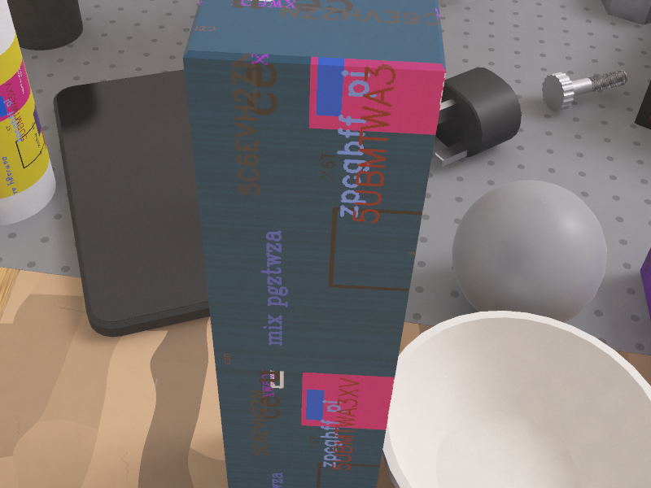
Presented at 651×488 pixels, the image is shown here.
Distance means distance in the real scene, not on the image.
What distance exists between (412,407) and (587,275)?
77mm

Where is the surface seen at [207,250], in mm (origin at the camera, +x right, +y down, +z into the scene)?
(-22, 1, 150)

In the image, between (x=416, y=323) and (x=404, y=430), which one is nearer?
(x=404, y=430)

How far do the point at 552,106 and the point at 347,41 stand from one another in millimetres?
318

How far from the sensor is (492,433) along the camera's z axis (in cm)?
28.0

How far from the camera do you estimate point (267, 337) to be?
0.168m

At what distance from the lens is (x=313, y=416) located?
189 millimetres

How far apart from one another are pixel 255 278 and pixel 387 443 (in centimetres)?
10.7

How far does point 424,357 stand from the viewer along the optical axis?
0.275 meters

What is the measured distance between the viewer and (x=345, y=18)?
0.128 meters

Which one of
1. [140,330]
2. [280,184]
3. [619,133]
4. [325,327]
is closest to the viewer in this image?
[280,184]

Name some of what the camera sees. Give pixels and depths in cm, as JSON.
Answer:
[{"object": "plug", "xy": [475, 115], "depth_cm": 36.7}, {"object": "bolt", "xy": [565, 89], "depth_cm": 40.5}]

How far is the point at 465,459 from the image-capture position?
0.895 feet

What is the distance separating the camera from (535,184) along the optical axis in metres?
0.296

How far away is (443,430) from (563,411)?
4.2cm

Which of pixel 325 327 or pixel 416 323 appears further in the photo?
pixel 416 323

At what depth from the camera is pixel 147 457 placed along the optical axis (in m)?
0.274

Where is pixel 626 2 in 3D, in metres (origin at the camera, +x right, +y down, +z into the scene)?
(0.179, -0.143, 0.480)
